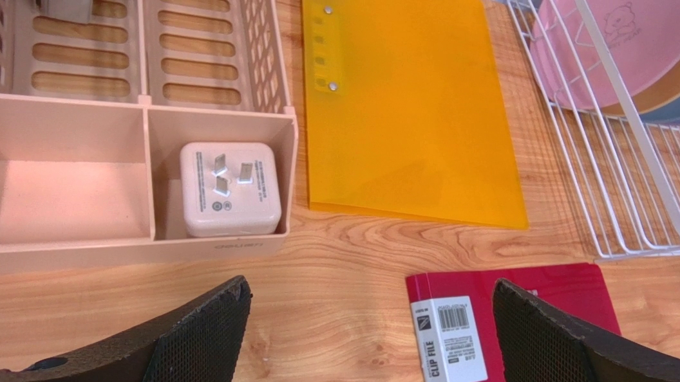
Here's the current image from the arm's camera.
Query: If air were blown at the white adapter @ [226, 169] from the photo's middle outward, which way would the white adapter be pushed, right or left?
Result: Left.
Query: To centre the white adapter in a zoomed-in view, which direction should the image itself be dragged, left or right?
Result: Right.
